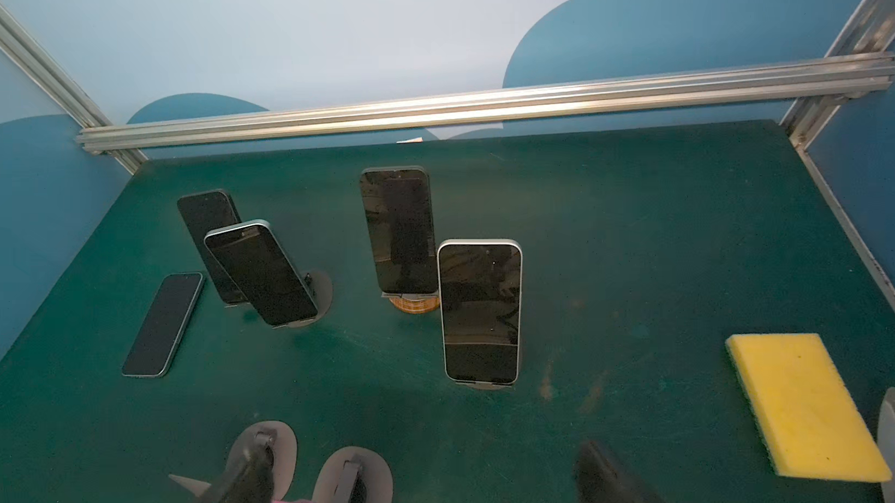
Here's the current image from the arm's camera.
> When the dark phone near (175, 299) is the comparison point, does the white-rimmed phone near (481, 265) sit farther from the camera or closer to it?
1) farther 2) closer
2
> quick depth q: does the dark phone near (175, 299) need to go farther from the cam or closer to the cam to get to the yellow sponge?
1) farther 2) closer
2
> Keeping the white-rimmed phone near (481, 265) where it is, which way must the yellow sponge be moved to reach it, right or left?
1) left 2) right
1
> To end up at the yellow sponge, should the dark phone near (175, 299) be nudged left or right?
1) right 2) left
1
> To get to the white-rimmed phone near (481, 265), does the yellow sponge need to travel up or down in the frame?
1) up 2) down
1
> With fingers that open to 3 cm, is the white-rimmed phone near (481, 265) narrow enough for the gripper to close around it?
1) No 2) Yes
1
